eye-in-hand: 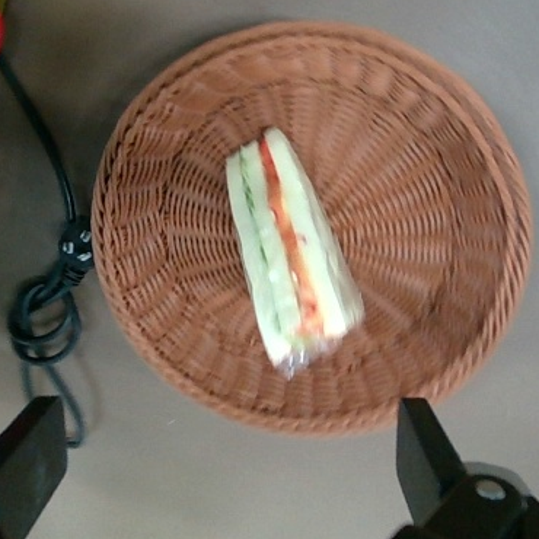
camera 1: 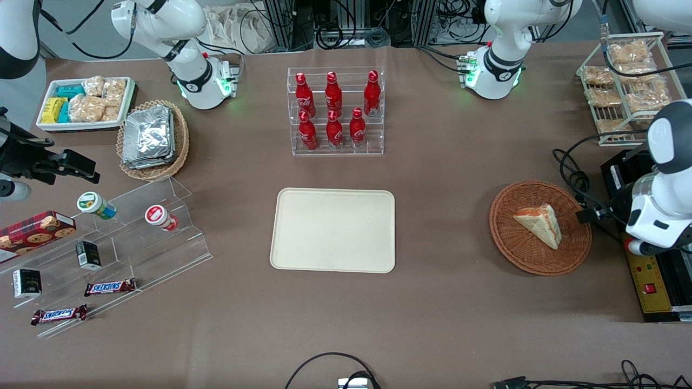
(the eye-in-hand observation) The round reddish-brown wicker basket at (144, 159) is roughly 287 millimeters across.
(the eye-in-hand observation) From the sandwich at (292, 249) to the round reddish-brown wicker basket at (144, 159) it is 130 millimeters.
